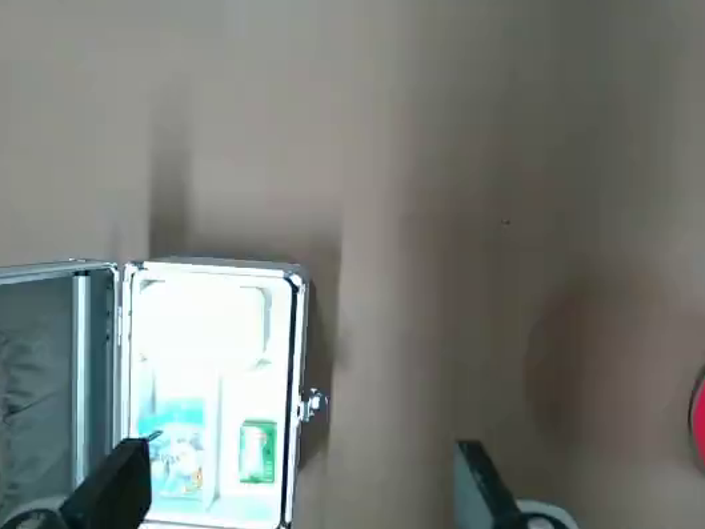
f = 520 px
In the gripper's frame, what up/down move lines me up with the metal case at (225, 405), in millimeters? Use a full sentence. The gripper's vertical error to the metal case at (225, 405), expressed in its own frame, is 112 mm down.
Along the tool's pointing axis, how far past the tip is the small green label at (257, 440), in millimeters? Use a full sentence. The approach depth from the fingertips to the small green label at (257, 440) is about 322 mm.
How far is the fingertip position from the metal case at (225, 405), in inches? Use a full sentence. The Euclidean distance from the gripper fingertips to the metal case at (225, 405) is 14.2 in.
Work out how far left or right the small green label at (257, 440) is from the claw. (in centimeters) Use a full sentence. The lateral move that lines the hand up with the small green label at (257, 440) is 6.9 cm left.
